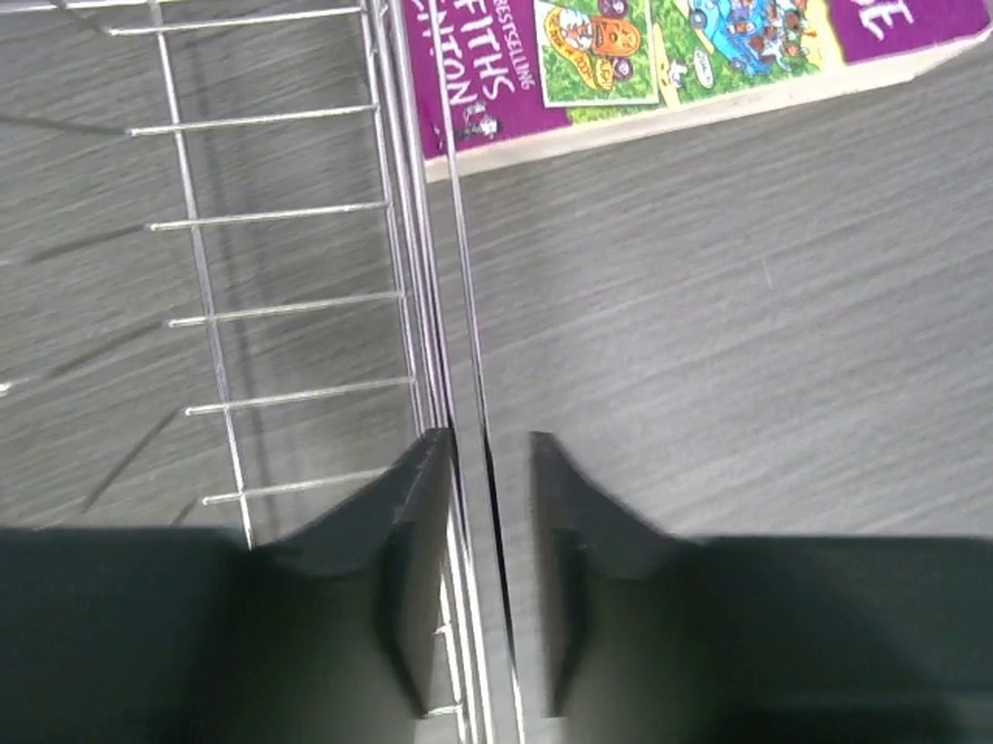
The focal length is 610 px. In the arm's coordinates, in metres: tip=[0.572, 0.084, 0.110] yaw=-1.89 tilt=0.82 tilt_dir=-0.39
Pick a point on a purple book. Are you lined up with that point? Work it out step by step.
Purple book: at (667, 62)
Spot straight below the gripper: (476, 404)
Gap right in the picture ≈ 0.062 m
Gap up in the picture ≈ 0.117 m
Picture right, in the arm's axes = (cos(yaw), sin(yaw)) = (cos(-1.89), sin(-1.89)) = (-0.314, -0.949)
Picture up, in the arm's axes = (-sin(yaw), cos(yaw)) = (0.949, -0.314)
Move = gap right * picture right + gap up * picture up = 0.062 * (-0.314, -0.949) + 0.117 * (0.949, -0.314) = (0.092, -0.096) m
Target = tip + move = (0.572, 0.084) + (0.092, -0.096) = (0.664, -0.012) m
Length of the move = sqrt(0.092^2 + (-0.096)^2) = 0.133 m
Lined up (within 0.02 m)? 0.133 >= 0.02, so no
